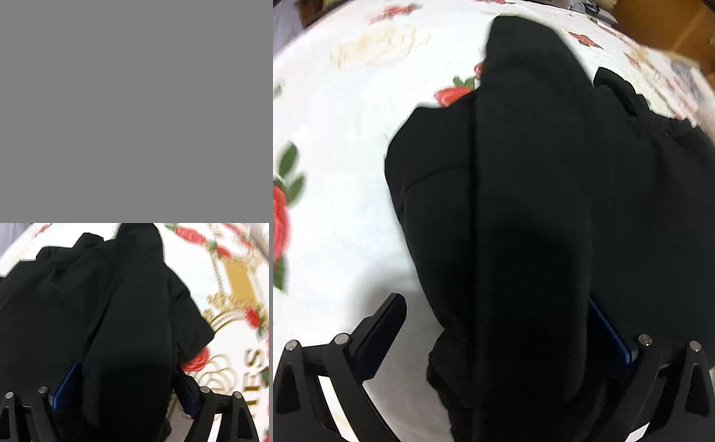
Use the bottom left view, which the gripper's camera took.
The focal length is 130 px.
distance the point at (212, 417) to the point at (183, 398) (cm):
3
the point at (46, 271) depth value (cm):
13
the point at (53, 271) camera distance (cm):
13
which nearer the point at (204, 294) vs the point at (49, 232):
point at (204, 294)
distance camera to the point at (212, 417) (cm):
5
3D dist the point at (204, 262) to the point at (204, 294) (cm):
9
